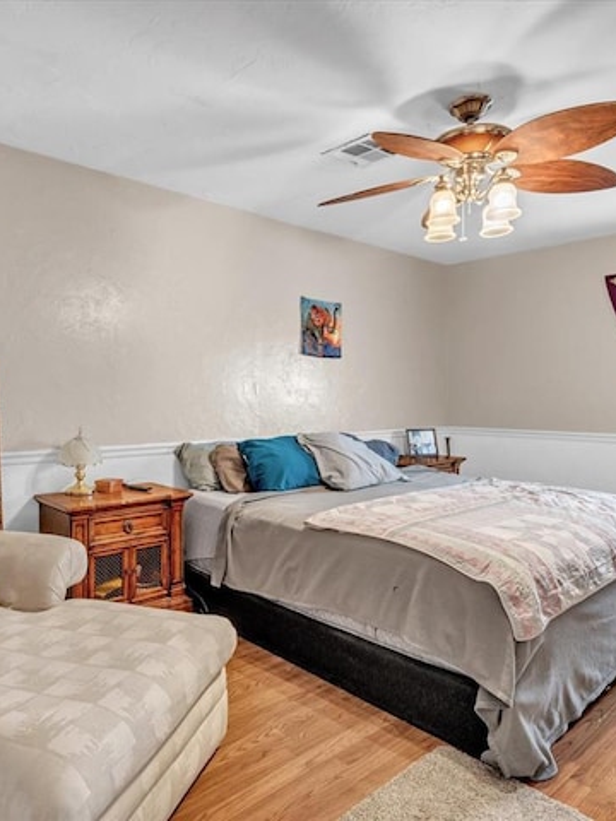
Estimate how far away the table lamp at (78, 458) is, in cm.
287.5
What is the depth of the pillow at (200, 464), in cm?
341.4
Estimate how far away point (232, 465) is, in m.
3.379
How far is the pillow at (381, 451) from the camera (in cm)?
409.4
